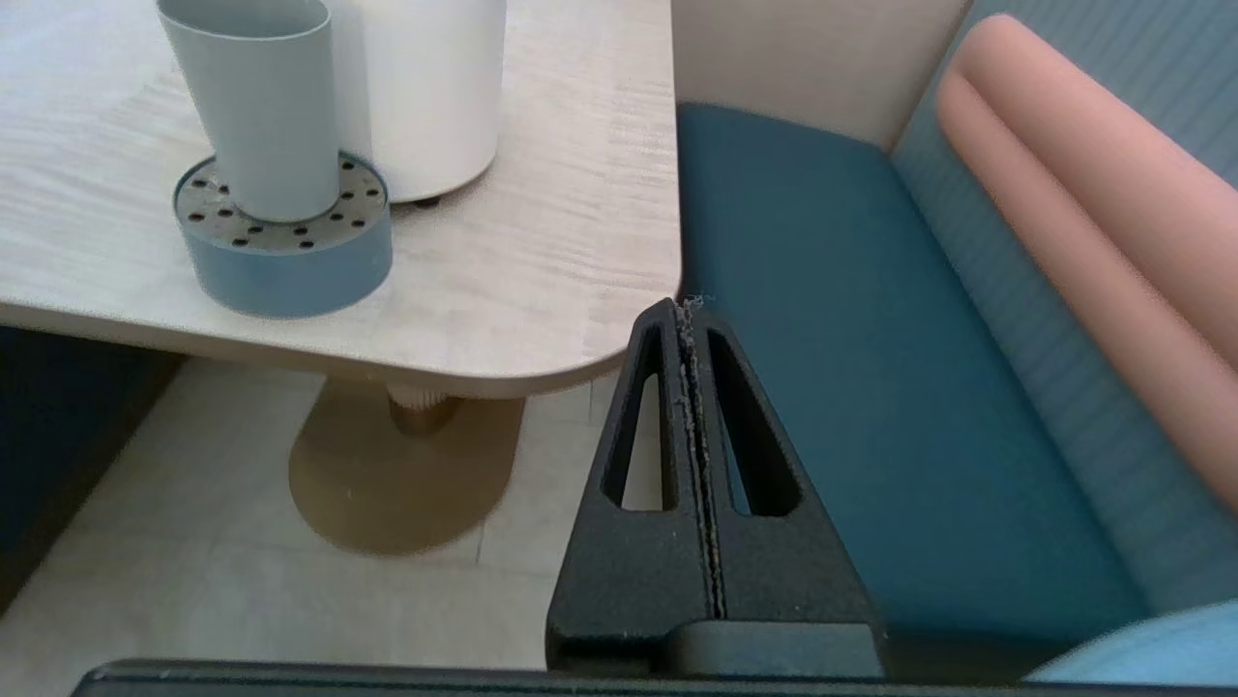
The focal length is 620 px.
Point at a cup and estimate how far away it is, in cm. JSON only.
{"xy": [251, 45], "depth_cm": 29.4}
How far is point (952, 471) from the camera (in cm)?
78.4
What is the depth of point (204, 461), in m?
1.081
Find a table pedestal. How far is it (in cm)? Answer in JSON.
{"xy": [401, 453], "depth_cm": 116.4}
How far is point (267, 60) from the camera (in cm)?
30.4
